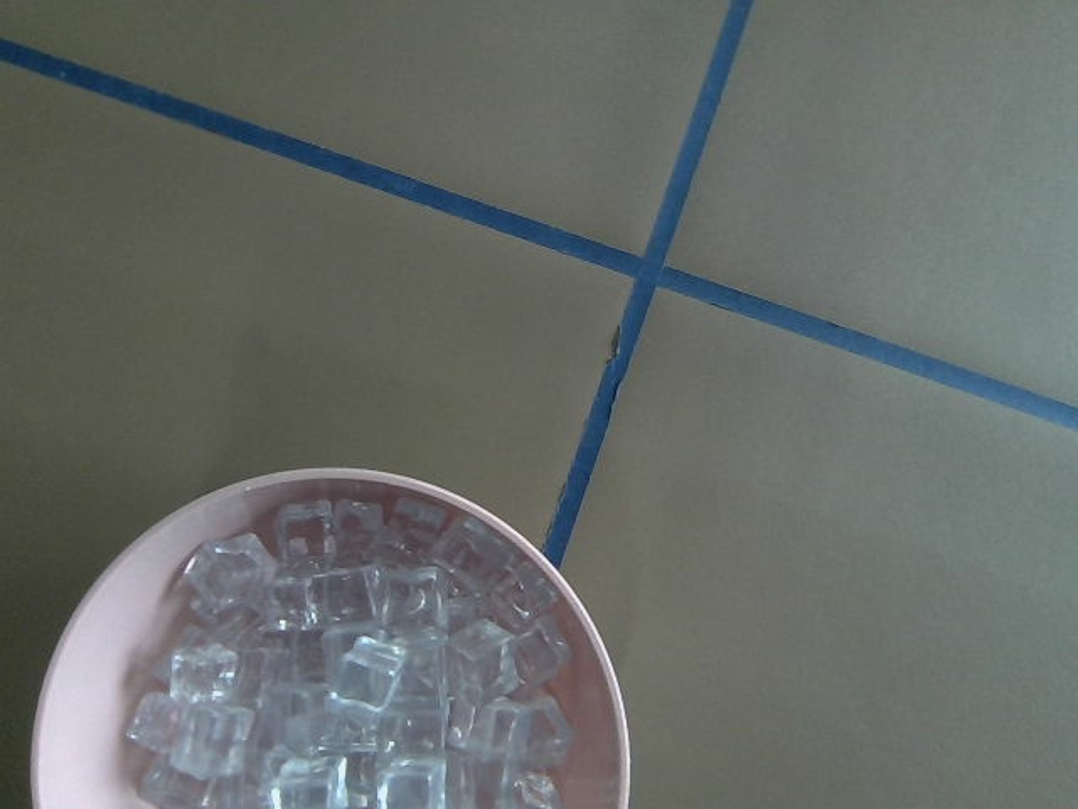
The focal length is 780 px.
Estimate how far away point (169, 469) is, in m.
0.363
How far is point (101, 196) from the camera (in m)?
0.364
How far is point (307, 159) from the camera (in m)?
0.366
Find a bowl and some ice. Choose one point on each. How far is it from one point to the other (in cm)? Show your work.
Bowl: at (128, 616), depth: about 29.1 cm
Ice: at (229, 572), depth: about 30.5 cm
Difference across the image: about 3.5 cm
Depth difference = 30.5 - 29.1 = 1.4 cm
Straight-line distance = sqrt(difference across the image^2 + depth difference^2) = sqrt(3.5^2 + 1.4^2) = 3.8 cm
